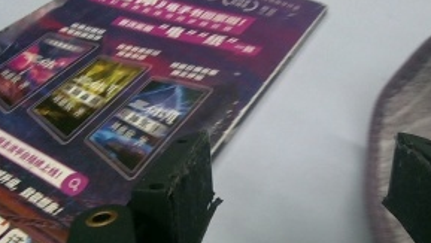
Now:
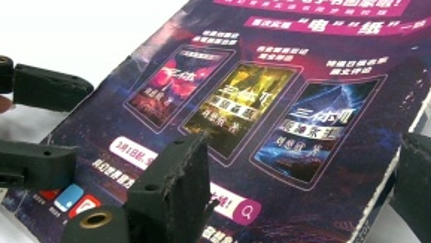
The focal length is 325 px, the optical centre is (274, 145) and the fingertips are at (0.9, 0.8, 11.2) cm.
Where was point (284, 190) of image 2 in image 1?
[109, 171]
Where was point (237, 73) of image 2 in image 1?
[94, 66]
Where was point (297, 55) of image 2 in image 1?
[149, 56]
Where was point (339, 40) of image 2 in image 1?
[186, 47]
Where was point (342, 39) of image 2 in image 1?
[189, 46]
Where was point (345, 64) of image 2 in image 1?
[185, 67]
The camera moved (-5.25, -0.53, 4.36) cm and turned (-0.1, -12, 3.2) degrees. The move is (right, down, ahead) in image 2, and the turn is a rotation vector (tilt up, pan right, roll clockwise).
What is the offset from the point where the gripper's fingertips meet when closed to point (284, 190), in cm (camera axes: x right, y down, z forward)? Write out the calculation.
Same point in image 1: (109, 171)
Lens distortion: small
Corrected for the turn = (109, 171) rotated by (0.1, 12, -3.2) degrees = (189, 175)
Disparity in x = 189 - 284 = -95 px
Pixels from centre = 189 - 274 = -85 px
Depth = (focal length × move right - pixels from centre × move ahead) / disparity = (325 × (-5.25) - (-85) × 4.36) / (-95) = (-1706.25 - (-370.6)) / (-95) = -1335.65 / (-95) = 14.1 cm
Right of the camera = (x - centre x) × depth / focal length = (284 - 274) × 14.1 / 325 = 0.4 cm
Down from the camera = (y - centre y) × depth / focal length = (190 - 145) × 14.1 / 325 = 2.0 cm
From the fingertips = (right, down, depth) - fingertips = (0.4, 2.0, 14.1) - (0.9, 0.8, 11.2) = (-0.5, 1.2, 2.9) cm
If I closed now, would that point be between the fingertips? no
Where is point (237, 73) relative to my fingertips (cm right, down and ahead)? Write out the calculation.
Same point in image 1: (94, 66)
Lens distortion: small
Corrected for the turn = (94, 66) rotated by (0.1, 12, -3.2) degrees = (171, 80)
Disparity in x = 171 - 237 = -66 px
Pixels from centre = 171 - 274 = -103 px
Depth = (focal length × move right - pixels from centre × move ahead) / disparity = (325 × (-5.25) - (-103) × 4.36) / (-66) = (-1706.25 - (-449.08)) / (-66) = -1257.17 / (-66) = 19.0 cm
Right of the camera = (x - centre x) × depth / focal length = (237 - 274) × 19.0 / 325 = -2.2 cm
Down from the camera = (y - centre y) × depth / focal length = (73 - 145) × 19.0 / 325 = -4.2 cm
From the fingertips = (right, down, depth) - fingertips = (-2.2, -4.2, 19.0) - (0.9, 0.8, 11.2) = (-3.1, -5.0, 7.8) cm
If I closed now, would that point be between the fingertips? no
